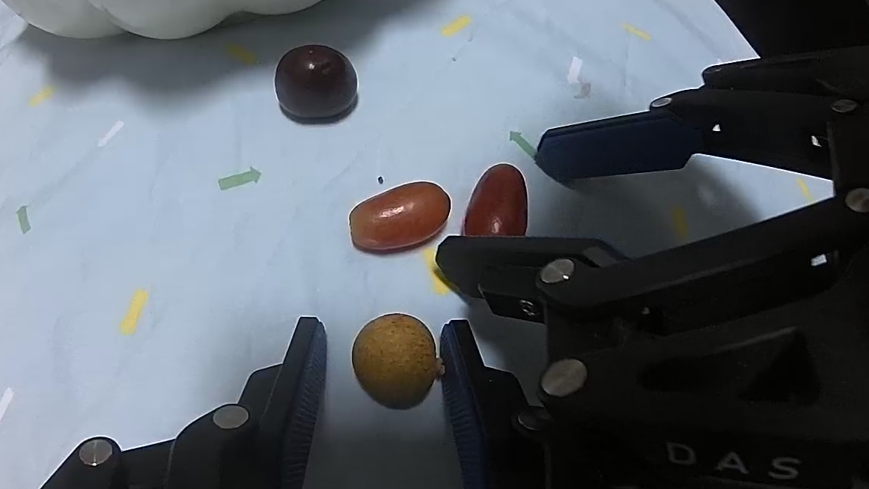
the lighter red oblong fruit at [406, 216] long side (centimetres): 3.1
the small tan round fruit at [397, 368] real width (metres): 0.021
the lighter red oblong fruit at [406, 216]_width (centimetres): 1.8
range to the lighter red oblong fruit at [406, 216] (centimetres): 13.3
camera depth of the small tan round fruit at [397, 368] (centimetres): 10.7
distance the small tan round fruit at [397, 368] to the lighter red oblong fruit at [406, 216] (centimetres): 4.5
